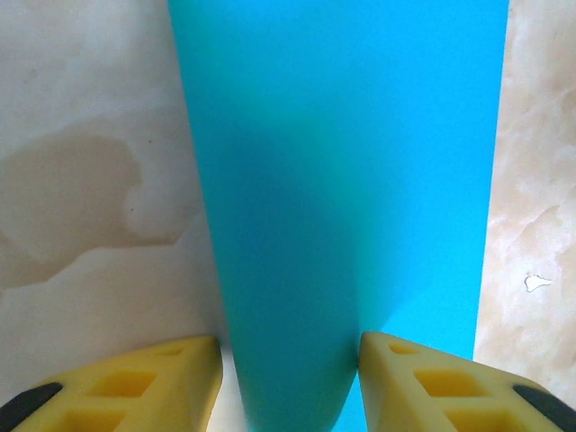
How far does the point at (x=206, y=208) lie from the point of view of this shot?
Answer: Depth: 7.9 cm.
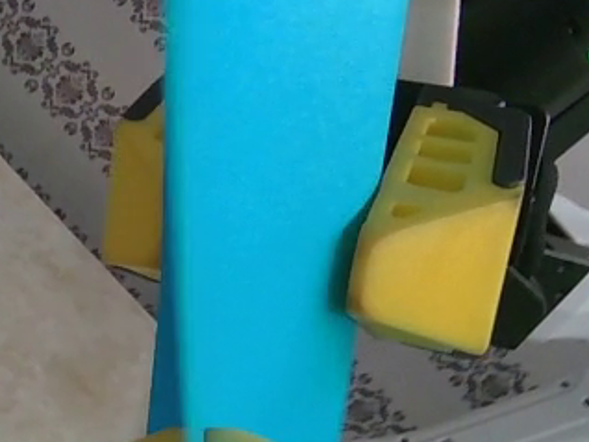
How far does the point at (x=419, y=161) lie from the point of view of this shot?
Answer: Depth: 15.4 cm.
